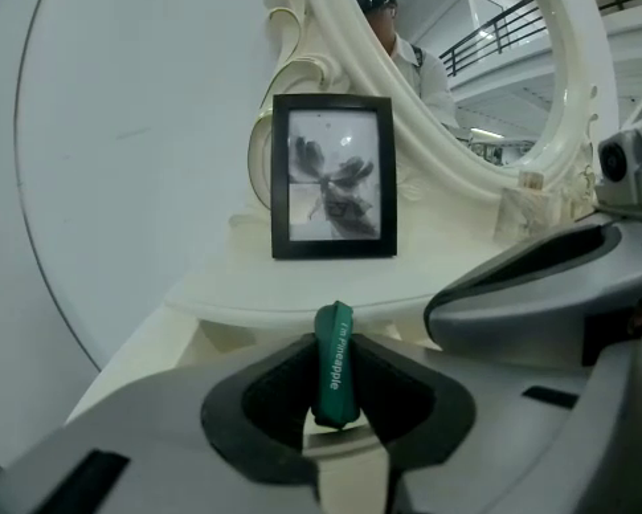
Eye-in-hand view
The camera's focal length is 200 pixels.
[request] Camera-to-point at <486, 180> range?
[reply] 19.5 cm
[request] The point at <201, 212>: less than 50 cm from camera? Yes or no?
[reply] yes
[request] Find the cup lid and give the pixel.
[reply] not found
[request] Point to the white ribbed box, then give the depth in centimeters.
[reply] white ribbed box not visible
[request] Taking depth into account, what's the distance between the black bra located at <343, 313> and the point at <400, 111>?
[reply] not found
